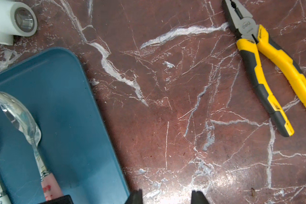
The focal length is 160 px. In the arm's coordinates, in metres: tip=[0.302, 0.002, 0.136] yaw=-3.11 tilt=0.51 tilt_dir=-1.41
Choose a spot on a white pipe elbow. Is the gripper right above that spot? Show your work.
White pipe elbow: at (0, 16)
Spot straight below the gripper: (173, 151)
Error right in the image ≈ -0.211 m
Error up in the image ≈ 0.156 m
Image right, in the arm's axes = (cos(yaw), sin(yaw)) = (cos(-3.11), sin(-3.11)) = (-1.000, -0.032)
Image up, in the arm's axes = (-sin(yaw), cos(yaw)) = (0.032, -1.000)
Move = error right · image right + error up · image up = -0.211 · (-1.000, -0.032) + 0.156 · (0.032, -1.000) = (0.216, -0.149) m
Goal = tip + move = (0.302, 0.002) + (0.216, -0.149) = (0.518, -0.147) m
Distance to move = √(0.216² + (-0.149)²) = 0.262 m
Lined up (within 0.02 m)? 0.262 ≥ 0.02, so no
